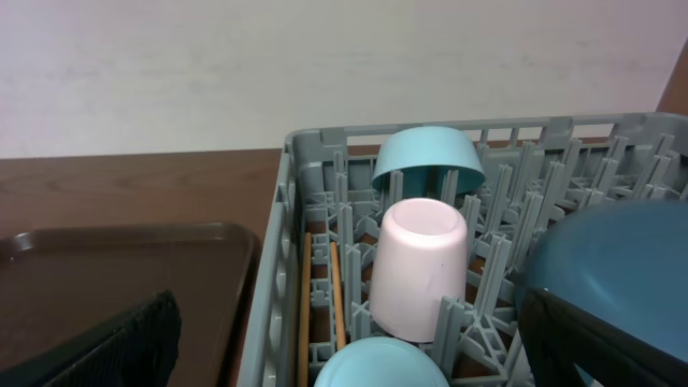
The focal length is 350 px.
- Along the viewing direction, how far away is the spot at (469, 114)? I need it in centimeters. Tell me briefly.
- The camera is 59.6 cm from the spot at (469, 114).
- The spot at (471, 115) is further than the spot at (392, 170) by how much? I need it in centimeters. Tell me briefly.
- About 26.1 cm.
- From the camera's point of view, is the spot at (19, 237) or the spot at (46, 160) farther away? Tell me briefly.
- the spot at (46, 160)
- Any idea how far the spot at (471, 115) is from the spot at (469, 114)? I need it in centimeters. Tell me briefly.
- Looks like 0.5 cm.
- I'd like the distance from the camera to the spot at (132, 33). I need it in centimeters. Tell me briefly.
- Approximately 52.7 cm.
